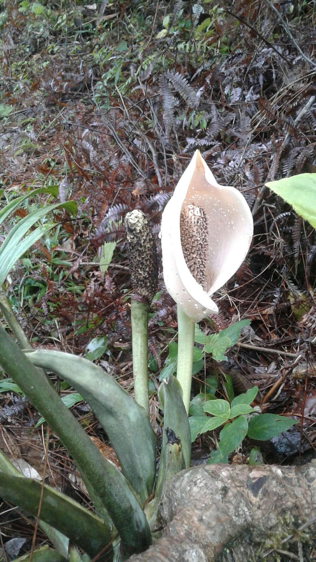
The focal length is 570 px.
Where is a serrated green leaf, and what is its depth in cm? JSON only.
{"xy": [268, 426], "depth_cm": 61.6}
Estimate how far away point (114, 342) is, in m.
0.867
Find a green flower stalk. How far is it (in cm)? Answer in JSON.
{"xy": [200, 251], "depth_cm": 64.1}
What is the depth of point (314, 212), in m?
0.431
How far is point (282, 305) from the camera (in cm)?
86.8
